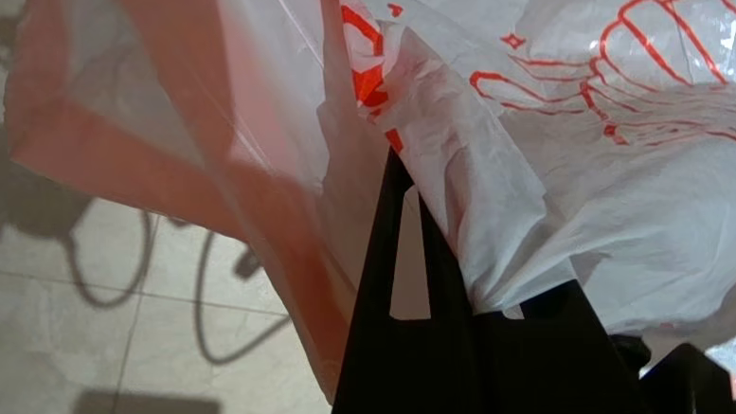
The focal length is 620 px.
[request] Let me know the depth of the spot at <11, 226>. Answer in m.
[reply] 0.644 m
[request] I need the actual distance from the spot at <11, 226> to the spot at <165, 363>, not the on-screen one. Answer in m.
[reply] 0.216 m
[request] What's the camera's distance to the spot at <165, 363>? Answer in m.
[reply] 0.703 m
